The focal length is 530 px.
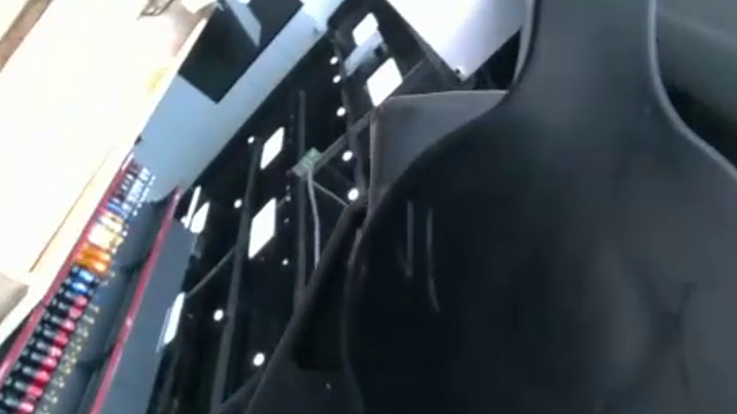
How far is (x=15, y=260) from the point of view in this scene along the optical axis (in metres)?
0.761

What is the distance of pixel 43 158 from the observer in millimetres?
996

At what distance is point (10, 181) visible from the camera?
90.6 cm

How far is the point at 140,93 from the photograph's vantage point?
4.232ft

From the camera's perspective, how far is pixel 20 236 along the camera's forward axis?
835mm
